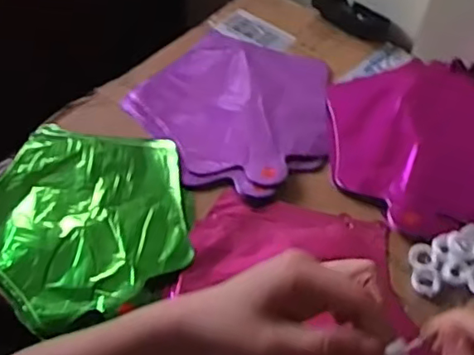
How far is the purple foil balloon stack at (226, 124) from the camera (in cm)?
71.7
